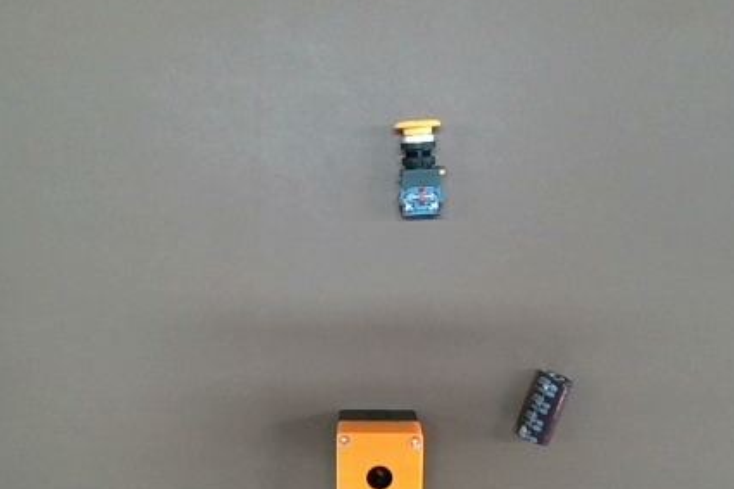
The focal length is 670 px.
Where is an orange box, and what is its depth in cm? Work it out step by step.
Location: (380, 441)
Endpoints: (337, 466), (422, 466)
Size in the image = 422 - 337 = 85 px
Real size ~ 7.0 cm
Distance from the camera = focal length * real size / size in the image = 670 * 7.0 / 85 = 55.2 cm
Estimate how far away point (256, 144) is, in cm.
58.4
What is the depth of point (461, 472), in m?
0.620
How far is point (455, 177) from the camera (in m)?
0.585
